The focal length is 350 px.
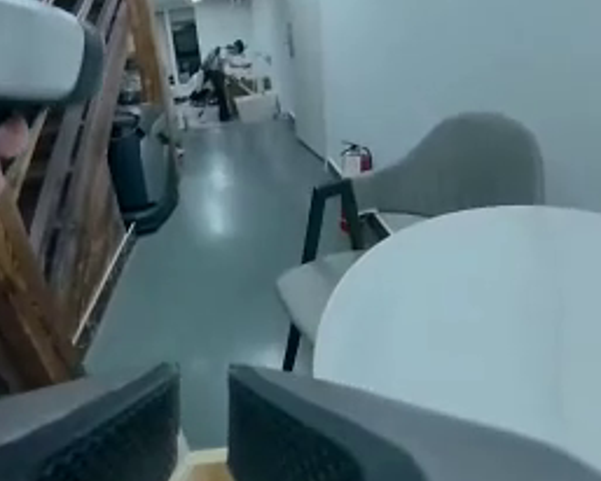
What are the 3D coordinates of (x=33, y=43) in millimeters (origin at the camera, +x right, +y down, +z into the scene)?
(-62, -47, 61)

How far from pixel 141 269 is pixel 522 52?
67.84 inches

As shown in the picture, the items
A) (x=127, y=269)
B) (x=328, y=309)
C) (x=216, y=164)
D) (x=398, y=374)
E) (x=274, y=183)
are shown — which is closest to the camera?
(x=398, y=374)

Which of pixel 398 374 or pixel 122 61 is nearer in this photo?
pixel 398 374

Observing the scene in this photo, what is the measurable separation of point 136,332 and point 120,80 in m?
1.474

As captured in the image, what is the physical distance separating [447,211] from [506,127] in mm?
251

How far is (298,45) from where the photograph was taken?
285.6cm

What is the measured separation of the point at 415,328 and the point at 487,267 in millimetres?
130

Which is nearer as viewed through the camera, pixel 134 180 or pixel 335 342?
pixel 335 342

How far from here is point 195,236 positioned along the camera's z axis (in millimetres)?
1938

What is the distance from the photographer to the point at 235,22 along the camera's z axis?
3778mm

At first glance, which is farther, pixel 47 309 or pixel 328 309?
pixel 47 309

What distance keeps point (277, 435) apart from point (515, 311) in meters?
0.312

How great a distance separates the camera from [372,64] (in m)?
1.581

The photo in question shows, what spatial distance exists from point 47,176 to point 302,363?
104.5 centimetres

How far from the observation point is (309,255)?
969 mm

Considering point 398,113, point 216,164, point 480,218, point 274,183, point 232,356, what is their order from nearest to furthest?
point 480,218
point 232,356
point 398,113
point 274,183
point 216,164

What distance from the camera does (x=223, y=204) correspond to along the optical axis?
2.294 metres

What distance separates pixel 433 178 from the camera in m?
0.893

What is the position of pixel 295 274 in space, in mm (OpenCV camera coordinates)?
(-10, 86, 909)

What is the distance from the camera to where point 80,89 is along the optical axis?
76 mm

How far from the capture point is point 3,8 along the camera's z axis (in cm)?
5.2

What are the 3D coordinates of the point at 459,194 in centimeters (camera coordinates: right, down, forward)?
(39.1, -10.3, 86.6)
